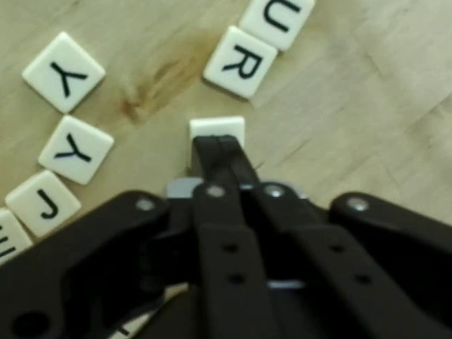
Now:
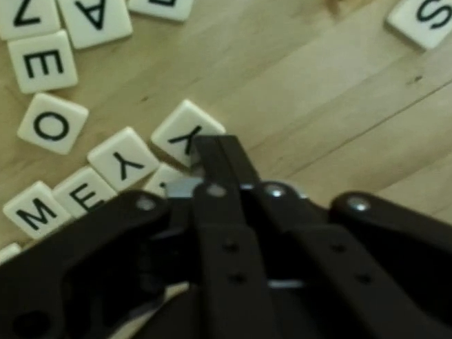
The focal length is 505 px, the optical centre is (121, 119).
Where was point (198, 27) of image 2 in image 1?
[5, 146]
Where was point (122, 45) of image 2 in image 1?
out of view
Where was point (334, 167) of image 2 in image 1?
hidden
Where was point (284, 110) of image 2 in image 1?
hidden
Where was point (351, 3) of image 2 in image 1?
[147, 108]
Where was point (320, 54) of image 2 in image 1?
[131, 155]
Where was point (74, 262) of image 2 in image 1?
on the gripper
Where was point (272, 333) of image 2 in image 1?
on the gripper
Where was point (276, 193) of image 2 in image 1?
on the gripper
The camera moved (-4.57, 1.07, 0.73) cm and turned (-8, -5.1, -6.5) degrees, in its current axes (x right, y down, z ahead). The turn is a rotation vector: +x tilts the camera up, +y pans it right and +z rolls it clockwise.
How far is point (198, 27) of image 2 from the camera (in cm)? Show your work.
Same point in image 1: (5, 146)
Lens distortion: small
Corrected for the turn = (5, 146) rotated by (8, 5.1, 6.5) degrees = (53, 65)
Disparity in x = 53 - 198 = -145 px
Pixels from centre = 53 - 121 = -68 px
Depth = (focal length * move right - pixels from centre * move ahead) / disparity = (505 * (-4.57) - (-68) * 0.73) / (-145) = (-2307.85 - (-49.64)) / (-145) = -2258.21 / (-145) = 15.6 cm
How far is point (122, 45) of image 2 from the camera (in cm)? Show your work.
Same point in image 1: out of view, so can't triangulate
Estimated depth: about 15.9 cm
